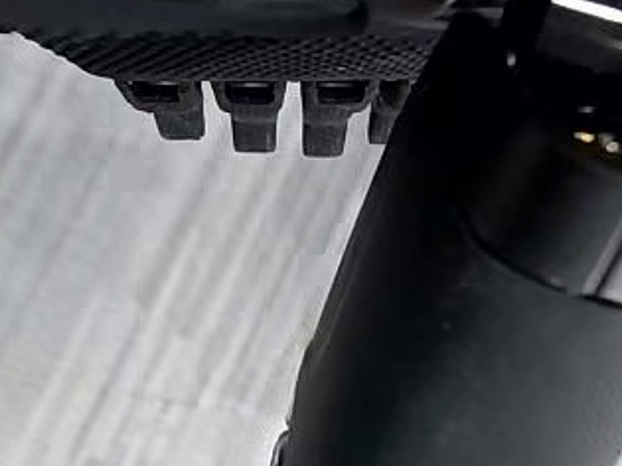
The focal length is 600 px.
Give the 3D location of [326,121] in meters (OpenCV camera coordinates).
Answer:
(0.005, -0.034, 0.179)

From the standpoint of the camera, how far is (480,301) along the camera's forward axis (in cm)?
6.1

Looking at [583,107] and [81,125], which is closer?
[583,107]

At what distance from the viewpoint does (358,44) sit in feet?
0.29

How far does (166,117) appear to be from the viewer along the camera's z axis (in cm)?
16.3

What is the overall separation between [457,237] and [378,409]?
0.03 m

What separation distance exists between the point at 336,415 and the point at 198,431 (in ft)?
3.31

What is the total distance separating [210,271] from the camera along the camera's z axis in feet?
3.00

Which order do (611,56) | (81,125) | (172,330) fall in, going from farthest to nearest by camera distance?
(172,330), (81,125), (611,56)

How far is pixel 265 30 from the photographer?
7.0 centimetres

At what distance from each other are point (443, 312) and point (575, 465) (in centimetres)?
2.4

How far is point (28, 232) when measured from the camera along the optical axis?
2.190 feet

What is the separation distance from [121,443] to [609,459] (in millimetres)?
926

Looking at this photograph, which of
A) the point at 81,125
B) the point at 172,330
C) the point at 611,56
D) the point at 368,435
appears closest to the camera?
the point at 611,56

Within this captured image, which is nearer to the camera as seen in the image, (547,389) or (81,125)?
(547,389)

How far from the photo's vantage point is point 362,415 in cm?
7.5

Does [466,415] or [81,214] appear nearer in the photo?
[466,415]

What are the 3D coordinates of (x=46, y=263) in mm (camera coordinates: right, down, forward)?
(-309, 35, 697)

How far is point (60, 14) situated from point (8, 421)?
0.79 m

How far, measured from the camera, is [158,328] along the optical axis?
87.4cm

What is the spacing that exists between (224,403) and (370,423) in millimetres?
1024

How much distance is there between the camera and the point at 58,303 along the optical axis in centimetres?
72.9

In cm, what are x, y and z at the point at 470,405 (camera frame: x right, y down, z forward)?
(1.7, 1.9, 6.8)
